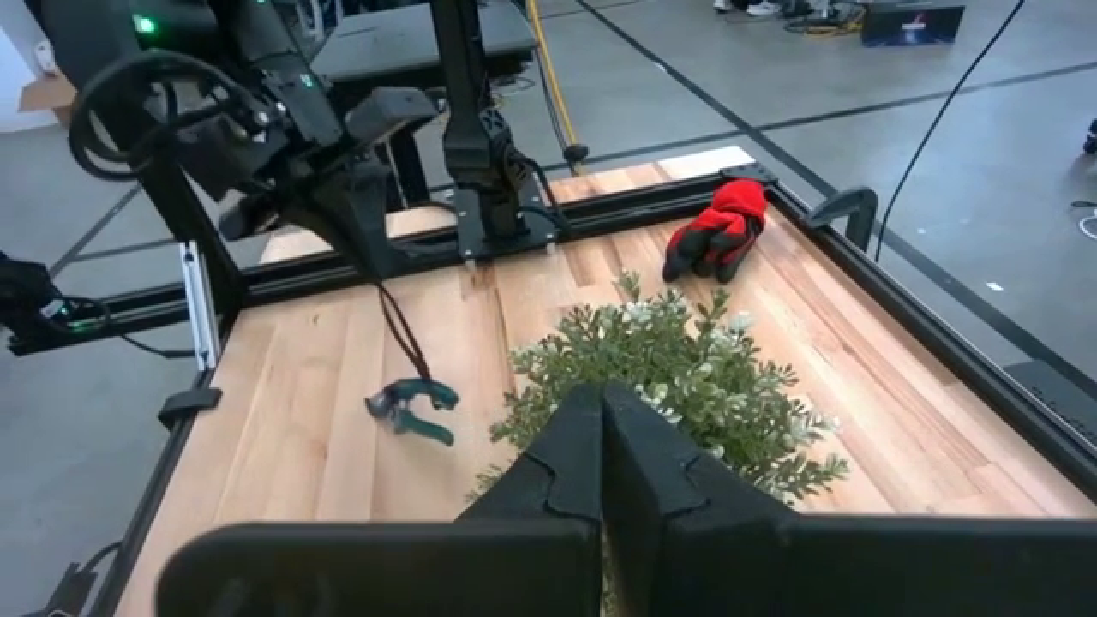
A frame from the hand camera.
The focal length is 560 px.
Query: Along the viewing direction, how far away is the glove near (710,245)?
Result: 24.4 inches
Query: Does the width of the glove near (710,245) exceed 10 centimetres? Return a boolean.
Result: False
